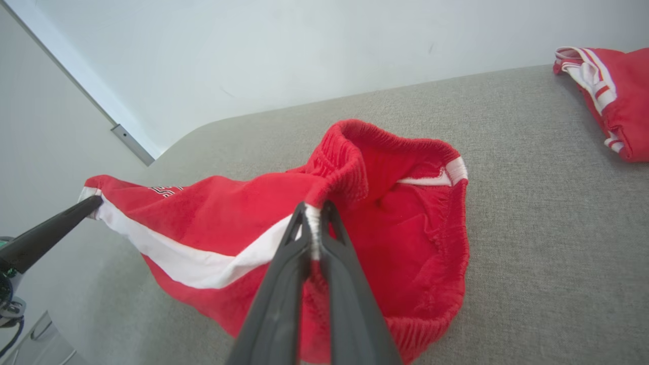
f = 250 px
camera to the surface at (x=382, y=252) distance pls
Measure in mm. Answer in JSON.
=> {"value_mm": 168}
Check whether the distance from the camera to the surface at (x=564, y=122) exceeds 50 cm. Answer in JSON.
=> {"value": false}
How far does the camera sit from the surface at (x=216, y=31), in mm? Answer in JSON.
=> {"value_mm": 529}
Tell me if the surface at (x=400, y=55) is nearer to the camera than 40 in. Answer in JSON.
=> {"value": true}
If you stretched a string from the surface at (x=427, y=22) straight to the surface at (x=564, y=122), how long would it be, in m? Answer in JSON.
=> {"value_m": 0.298}
